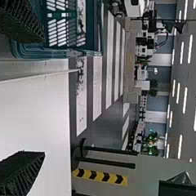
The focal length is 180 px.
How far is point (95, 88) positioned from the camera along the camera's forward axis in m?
3.333

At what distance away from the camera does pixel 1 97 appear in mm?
367

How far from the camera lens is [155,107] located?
38.029 ft

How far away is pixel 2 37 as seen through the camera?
180 millimetres

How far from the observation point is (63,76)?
1.974ft

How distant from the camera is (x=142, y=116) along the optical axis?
11.996 meters

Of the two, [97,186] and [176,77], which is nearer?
[97,186]

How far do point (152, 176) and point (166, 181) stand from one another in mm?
921

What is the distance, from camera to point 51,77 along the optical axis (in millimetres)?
531

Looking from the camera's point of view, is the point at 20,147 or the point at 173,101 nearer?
the point at 20,147

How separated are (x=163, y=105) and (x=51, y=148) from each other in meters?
11.742

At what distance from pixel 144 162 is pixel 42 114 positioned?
271.8cm

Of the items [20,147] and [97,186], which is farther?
[97,186]

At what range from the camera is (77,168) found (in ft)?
8.649

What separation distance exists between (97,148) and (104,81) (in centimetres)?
162.5

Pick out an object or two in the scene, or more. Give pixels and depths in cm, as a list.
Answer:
- crate (57, 53): 25.2 cm

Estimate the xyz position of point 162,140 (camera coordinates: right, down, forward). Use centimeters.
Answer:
(422.7, 277.6, 1135.2)

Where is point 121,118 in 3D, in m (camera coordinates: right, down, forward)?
(0.871, 0.771, 6.525)
